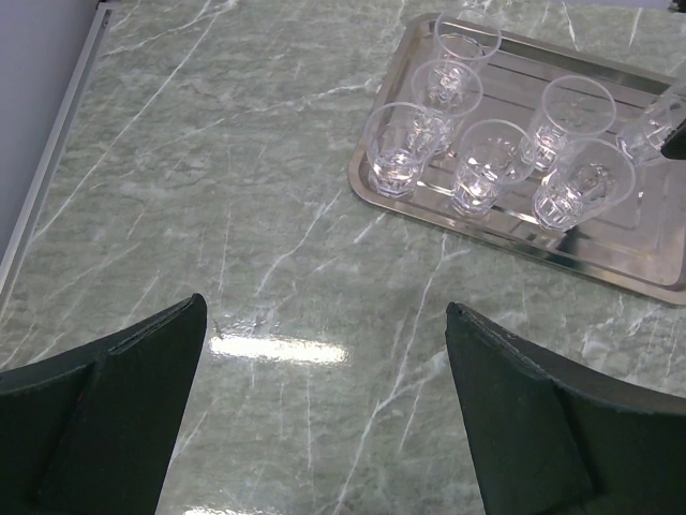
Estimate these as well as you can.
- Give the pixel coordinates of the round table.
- I can't find the round table in this picture.
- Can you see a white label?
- No
- Point to the grey-green marbled tabletop.
- 214,215
